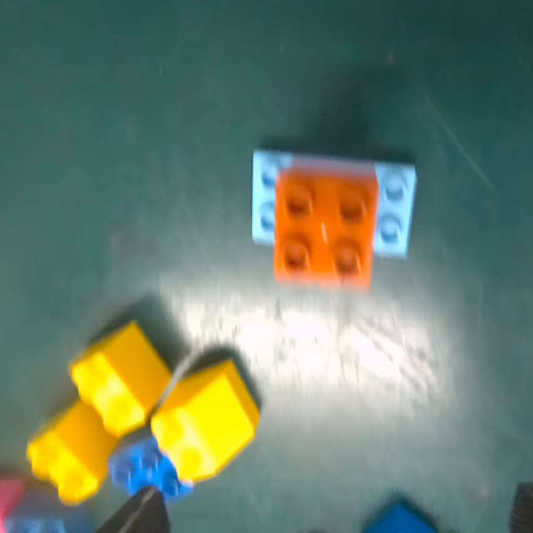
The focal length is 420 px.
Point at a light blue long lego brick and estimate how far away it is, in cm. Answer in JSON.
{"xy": [397, 176], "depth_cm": 16.8}
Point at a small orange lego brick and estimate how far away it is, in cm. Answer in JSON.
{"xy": [326, 203], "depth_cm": 13.8}
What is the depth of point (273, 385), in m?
0.212
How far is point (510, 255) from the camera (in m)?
0.185
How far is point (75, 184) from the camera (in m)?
0.185
